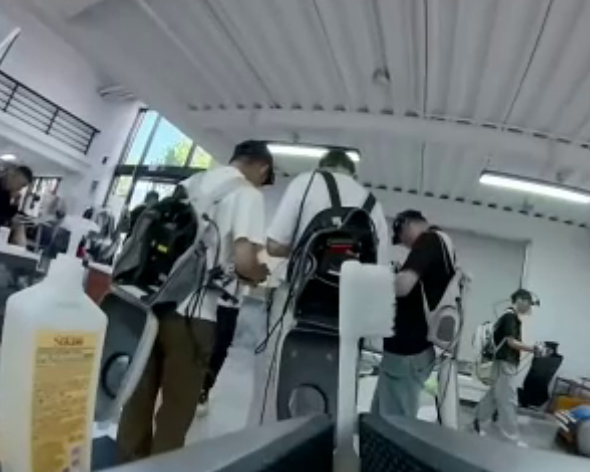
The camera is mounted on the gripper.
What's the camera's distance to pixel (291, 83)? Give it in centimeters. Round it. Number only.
281

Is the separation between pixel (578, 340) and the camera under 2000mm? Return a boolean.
false

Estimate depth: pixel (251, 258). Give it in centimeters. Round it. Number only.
110

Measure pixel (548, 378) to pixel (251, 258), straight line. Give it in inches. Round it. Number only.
157

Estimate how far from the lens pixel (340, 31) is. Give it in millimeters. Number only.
2020

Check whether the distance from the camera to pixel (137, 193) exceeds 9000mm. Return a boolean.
false

